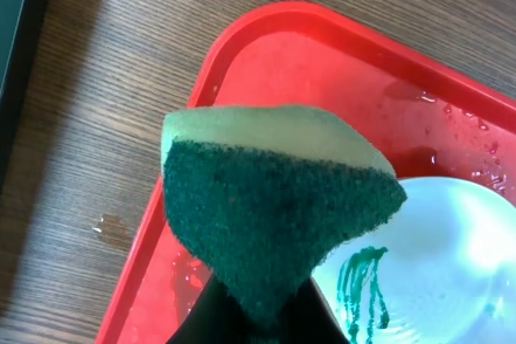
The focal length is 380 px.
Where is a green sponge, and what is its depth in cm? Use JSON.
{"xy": [280, 186], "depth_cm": 6.6}
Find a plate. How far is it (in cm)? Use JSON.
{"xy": [431, 281], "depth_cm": 25.2}
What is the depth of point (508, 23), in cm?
22.1
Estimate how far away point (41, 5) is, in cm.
18.4
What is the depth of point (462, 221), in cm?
23.8
